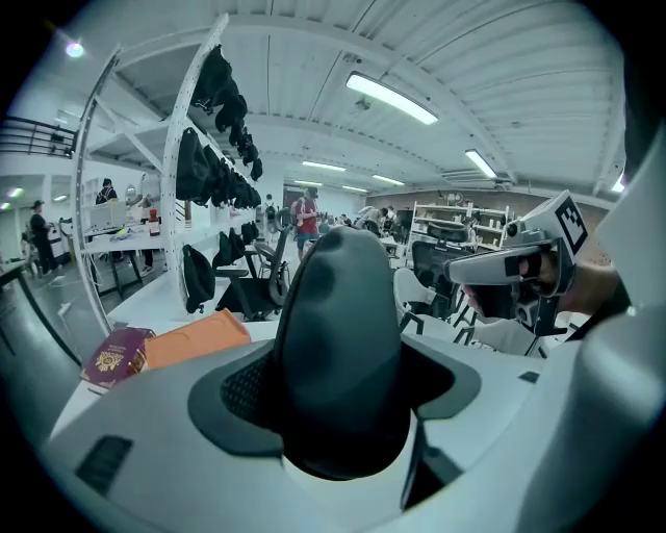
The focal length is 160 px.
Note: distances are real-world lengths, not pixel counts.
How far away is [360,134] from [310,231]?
216.8 cm

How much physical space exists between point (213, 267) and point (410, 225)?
5.316m

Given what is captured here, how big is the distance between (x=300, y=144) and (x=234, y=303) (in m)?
3.604

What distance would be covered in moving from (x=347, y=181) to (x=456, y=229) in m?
4.530

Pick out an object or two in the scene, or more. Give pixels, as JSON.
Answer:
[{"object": "glasses case", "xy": [338, 344]}]

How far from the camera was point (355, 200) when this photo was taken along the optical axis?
533.2 cm

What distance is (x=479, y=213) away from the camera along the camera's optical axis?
295.8cm

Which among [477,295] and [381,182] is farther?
[381,182]

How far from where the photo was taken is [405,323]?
34.84 inches

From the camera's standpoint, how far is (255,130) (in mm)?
2285

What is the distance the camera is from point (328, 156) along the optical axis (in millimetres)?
3693

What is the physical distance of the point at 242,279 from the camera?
1.390m

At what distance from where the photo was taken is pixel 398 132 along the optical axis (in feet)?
7.427

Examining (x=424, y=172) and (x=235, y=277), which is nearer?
(x=235, y=277)

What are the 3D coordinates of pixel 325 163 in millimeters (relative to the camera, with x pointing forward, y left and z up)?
(3768, 272, 2651)

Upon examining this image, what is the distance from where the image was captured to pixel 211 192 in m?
0.557

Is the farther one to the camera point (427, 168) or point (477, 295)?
point (427, 168)

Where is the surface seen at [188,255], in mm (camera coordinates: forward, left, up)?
(445, 525, 30)
